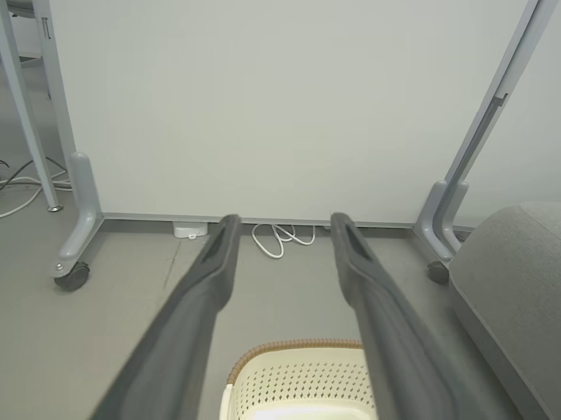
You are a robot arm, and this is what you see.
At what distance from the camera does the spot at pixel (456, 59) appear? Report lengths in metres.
0.624 m
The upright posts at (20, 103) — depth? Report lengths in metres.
0.698 m
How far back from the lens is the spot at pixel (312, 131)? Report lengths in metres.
0.688 m
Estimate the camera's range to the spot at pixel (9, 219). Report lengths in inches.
31.4 in
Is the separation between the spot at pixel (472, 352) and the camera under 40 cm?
no
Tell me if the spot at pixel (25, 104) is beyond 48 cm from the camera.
yes
